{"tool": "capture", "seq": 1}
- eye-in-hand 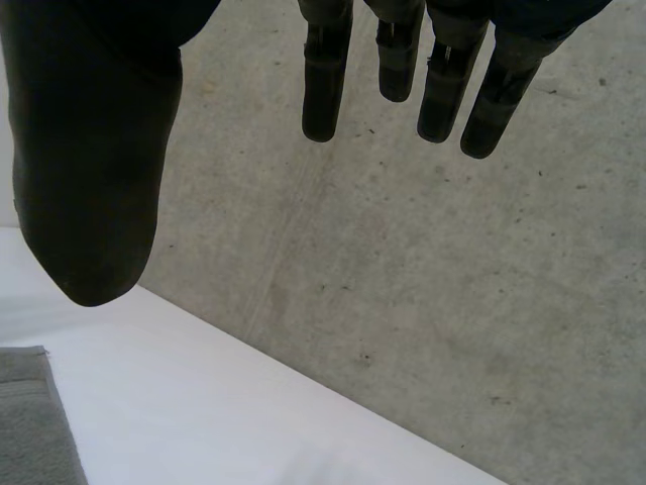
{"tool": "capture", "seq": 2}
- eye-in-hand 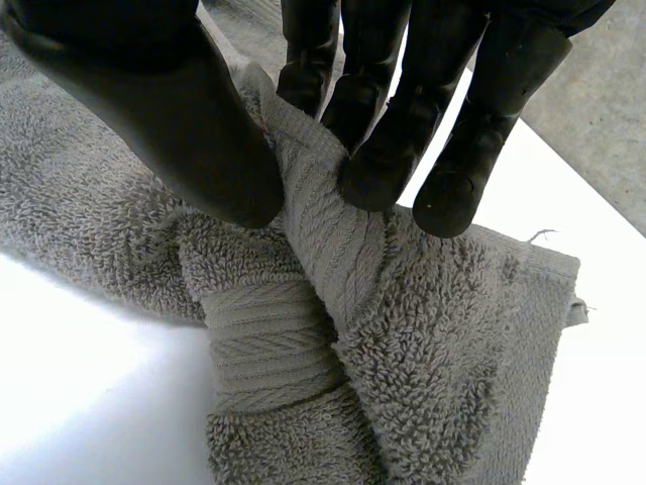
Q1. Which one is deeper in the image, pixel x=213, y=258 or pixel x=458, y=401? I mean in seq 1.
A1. Pixel x=213, y=258.

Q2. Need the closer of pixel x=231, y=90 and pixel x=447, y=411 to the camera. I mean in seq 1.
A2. Pixel x=447, y=411.

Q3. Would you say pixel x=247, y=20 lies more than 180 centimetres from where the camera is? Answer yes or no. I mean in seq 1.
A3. No.

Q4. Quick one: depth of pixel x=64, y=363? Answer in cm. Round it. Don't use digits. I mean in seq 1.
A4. Forty-five centimetres.

